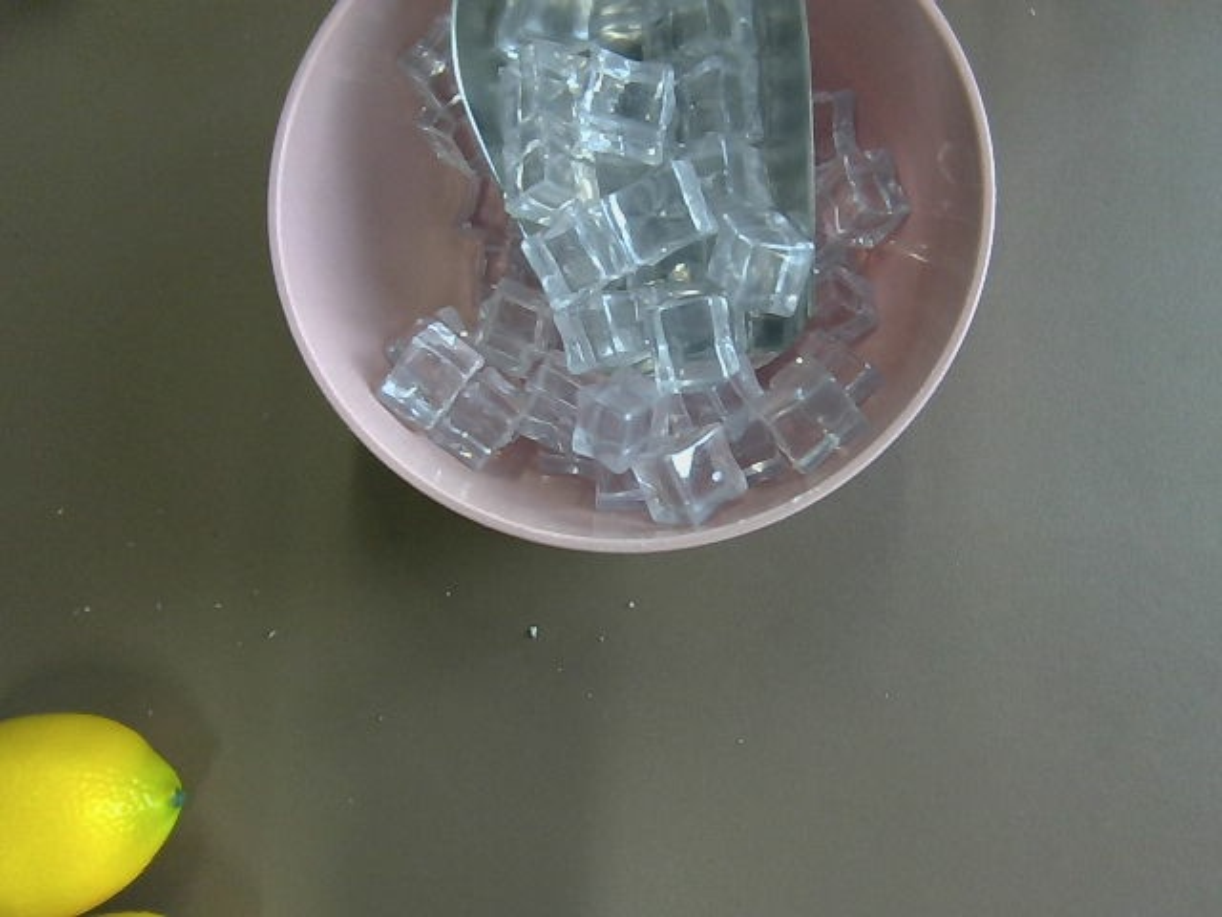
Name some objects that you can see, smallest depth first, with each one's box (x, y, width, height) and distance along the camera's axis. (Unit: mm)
1. clear ice cube: [603, 160, 115, 107]; 246 mm
2. clear ice cube: [708, 210, 105, 107]; 246 mm
3. clear ice cube: [649, 294, 96, 98]; 248 mm
4. clear ice cube: [579, 48, 97, 116]; 253 mm
5. clear ice cube: [632, 426, 116, 99]; 254 mm
6. clear ice cube: [521, 201, 111, 108]; 254 mm
7. clear ice cube: [554, 290, 97, 84]; 256 mm
8. clear ice cube: [676, 53, 88, 90]; 256 mm
9. clear ice cube: [573, 369, 86, 105]; 257 mm
10. clear ice cube: [760, 361, 107, 113]; 258 mm
11. clear ice cube: [378, 319, 107, 111]; 274 mm
12. clear ice cube: [519, 352, 61, 103]; 279 mm
13. clear ice cube: [428, 367, 97, 103]; 279 mm
14. clear ice cube: [815, 149, 96, 99]; 282 mm
15. yellow lemon: [0, 713, 183, 204]; 284 mm
16. clear ice cube: [474, 279, 82, 99]; 286 mm
17. clear ice cube: [813, 266, 65, 78]; 288 mm
18. pink bowl: [269, 0, 726, 552]; 289 mm

